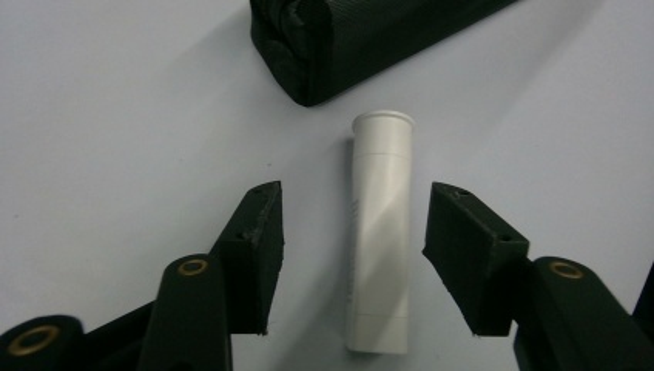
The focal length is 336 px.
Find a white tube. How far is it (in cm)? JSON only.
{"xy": [382, 232], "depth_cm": 12.6}
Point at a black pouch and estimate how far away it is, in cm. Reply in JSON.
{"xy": [363, 37], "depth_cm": 13.0}
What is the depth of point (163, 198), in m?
0.14
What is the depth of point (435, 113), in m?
0.17
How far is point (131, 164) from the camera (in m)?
0.15
